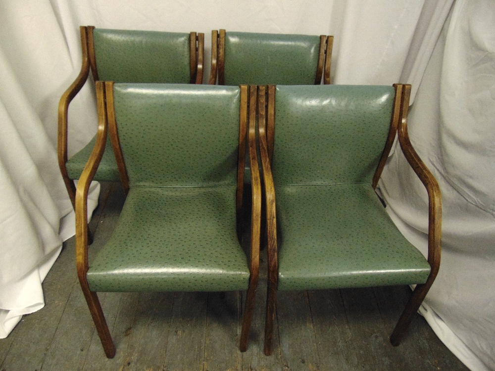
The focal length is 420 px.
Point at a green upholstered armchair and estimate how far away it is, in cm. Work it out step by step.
Pixel: (173, 196)
Opposite edges: (111, 356), (186, 85)
Size in the image = sqrt((186 - 111)^2 + (356 - 85)^2) = 281 px
True size ≈ 94.9 cm
Distance = focal length * true size / size in the image = 420 * 94.9 / 281 = 141.8 cm
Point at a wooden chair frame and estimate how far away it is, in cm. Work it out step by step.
Pixel: (89, 176)
Opposite edges: (87, 302), (255, 87)
Size in the image = sqrt((255 - 87)^2 + (302 - 87)^2) = 273 px
True size ≈ 89.1 cm
Distance = focal length * true size / size in the image = 420 * 89.1 / 273 = 137.1 cm
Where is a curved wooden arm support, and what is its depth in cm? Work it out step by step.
Pixel: (83, 227)
Opposite edges: (97, 83), (107, 356)
Size in the image = sqrt((107 - 97)^2 + (356 - 83)^2) = 273 px
True size ≈ 84.5 cm
Distance = focal length * true size / size in the image = 420 * 84.5 / 273 = 130.0 cm
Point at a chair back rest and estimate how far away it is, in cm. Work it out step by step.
Pixel: (178, 134)
Opposite edges: (116, 121), (238, 146)
Size in the image = sqrt((238 - 116)^2 + (146 - 121)^2) = 125 px
True size ≈ 42.9 cm
Distance = focal length * true size / size in the image = 420 * 42.9 / 125 = 144.1 cm
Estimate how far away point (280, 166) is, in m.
1.552
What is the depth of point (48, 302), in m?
1.634
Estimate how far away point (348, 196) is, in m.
1.563
